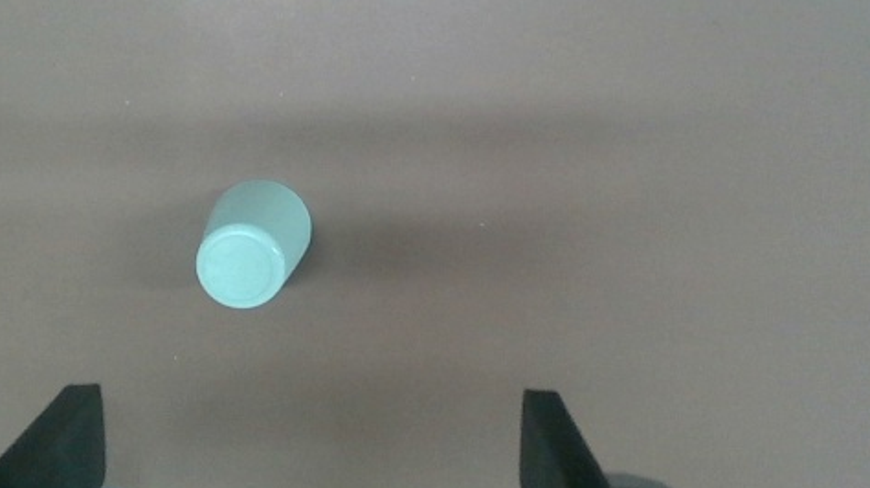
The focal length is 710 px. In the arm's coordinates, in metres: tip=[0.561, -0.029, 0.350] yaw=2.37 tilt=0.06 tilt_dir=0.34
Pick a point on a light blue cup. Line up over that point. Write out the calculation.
Light blue cup: at (257, 235)
Where the gripper would land: (358, 149)
Gap right in the image ≈ -0.060 m
Gap up in the image ≈ -0.039 m
Image right, in the arm's axes = (cos(yaw), sin(yaw)) = (cos(2.37), sin(2.37)) = (-0.717, 0.697)
Image up, in the arm's axes = (-sin(yaw), cos(yaw)) = (-0.697, -0.717)
Move = gap right * image right + gap up * image up = -0.060 * (-0.717, 0.697) + (-0.039) * (-0.697, -0.717) = (0.070, -0.014) m
Goal = tip + move = (0.561, -0.029) + (0.070, -0.014) = (0.631, -0.043) m
Distance to move = sqrt(0.070^2 + (-0.014)^2) = 0.071 m
Already lined up (within 0.02 m)? 0.071 >= 0.02, so no
